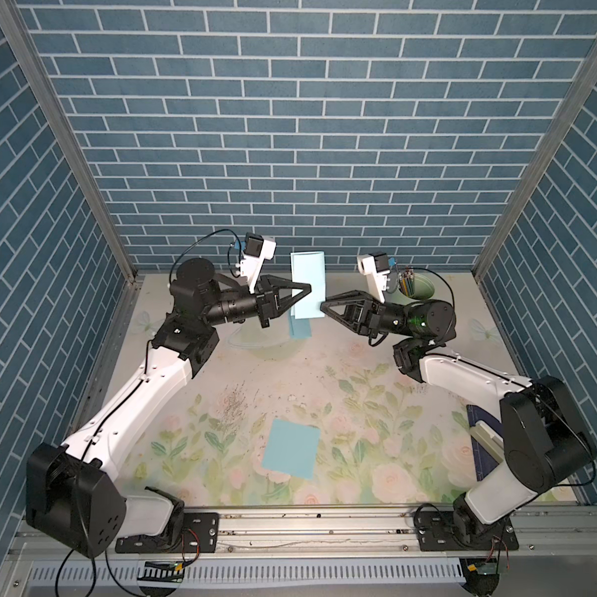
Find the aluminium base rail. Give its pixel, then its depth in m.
(596, 532), 0.764 m
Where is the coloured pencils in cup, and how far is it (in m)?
(405, 278), 0.981 m
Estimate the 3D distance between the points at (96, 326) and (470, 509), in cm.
102.7
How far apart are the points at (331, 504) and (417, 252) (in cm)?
80.4
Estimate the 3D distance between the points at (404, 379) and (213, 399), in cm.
51.0
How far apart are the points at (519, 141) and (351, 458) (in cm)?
89.1
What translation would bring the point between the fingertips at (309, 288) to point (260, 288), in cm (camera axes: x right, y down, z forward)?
-8.1, 0.3, -5.8
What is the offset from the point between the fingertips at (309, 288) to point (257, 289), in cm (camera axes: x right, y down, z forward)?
-8.5, 0.5, -6.3
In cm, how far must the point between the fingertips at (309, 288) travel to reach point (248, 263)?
12.0
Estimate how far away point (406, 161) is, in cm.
96.5
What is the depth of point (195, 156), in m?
0.953
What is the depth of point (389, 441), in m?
0.879
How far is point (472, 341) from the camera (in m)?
1.073
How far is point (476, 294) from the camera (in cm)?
120.2
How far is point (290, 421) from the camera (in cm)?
91.0
